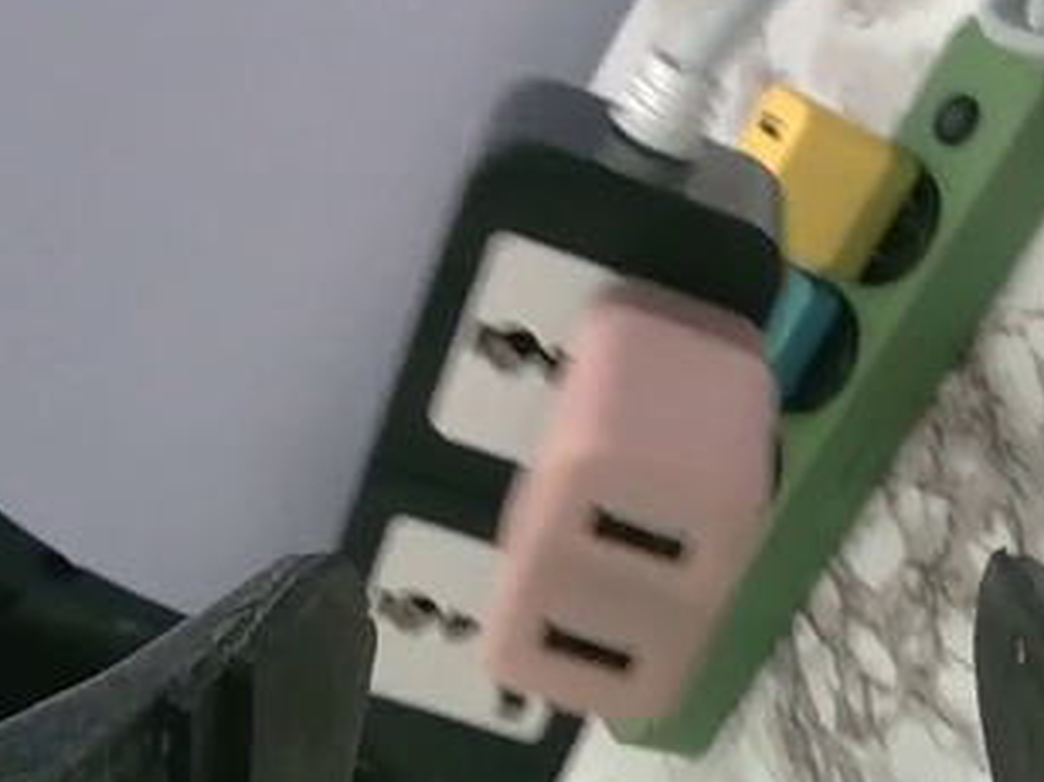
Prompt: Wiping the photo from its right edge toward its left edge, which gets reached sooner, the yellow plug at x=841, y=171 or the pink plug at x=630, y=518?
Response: the yellow plug

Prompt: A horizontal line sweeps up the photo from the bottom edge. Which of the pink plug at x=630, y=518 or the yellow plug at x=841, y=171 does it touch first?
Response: the pink plug

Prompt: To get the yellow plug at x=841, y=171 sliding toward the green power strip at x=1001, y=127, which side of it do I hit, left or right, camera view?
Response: left

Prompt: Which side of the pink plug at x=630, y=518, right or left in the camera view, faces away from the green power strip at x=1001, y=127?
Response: left

